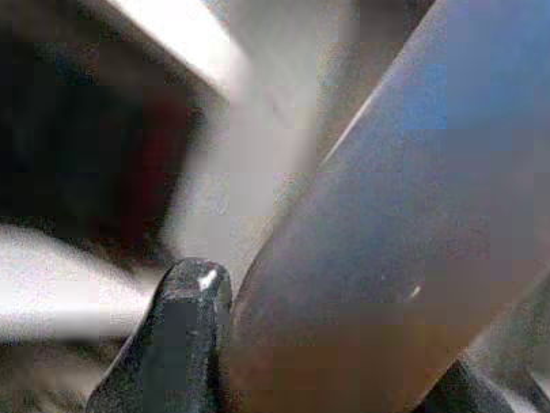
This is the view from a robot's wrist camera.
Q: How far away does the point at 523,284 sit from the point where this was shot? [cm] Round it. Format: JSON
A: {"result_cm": 6}
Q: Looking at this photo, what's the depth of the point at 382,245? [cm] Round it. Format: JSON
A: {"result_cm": 6}
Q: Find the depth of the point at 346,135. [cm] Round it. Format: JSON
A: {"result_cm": 6}
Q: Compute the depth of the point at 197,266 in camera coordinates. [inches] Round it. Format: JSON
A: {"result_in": 3}
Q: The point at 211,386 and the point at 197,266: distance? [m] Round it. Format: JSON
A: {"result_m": 0.03}
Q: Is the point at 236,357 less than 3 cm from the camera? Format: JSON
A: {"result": false}
